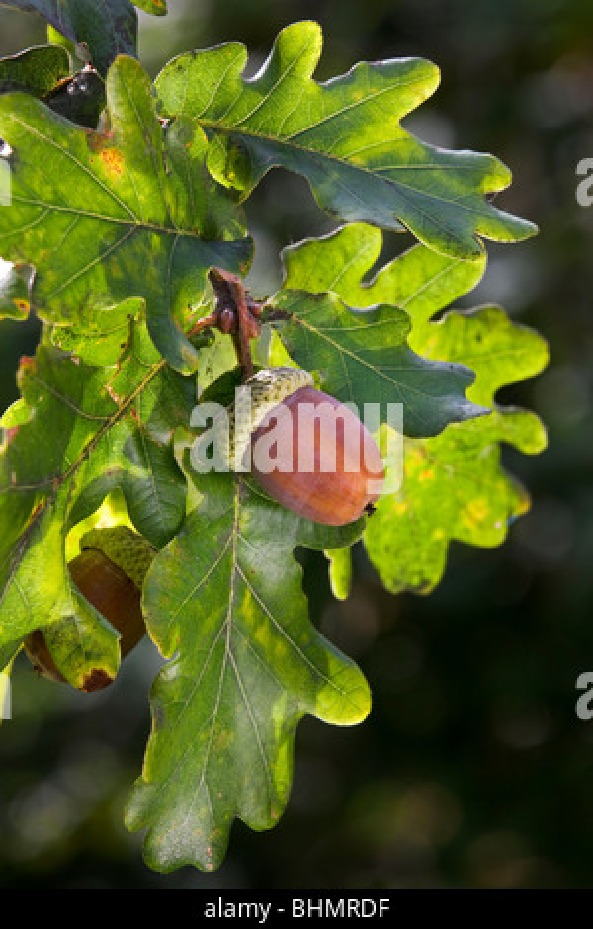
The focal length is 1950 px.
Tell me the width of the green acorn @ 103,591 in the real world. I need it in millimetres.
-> 16 millimetres
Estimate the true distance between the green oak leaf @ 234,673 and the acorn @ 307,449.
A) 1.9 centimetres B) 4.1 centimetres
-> B
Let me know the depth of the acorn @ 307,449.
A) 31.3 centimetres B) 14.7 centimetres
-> A
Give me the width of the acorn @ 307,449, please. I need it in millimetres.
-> 19 millimetres
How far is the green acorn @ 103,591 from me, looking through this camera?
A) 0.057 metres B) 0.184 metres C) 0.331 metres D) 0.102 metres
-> C
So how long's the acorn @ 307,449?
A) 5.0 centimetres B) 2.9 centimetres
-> B
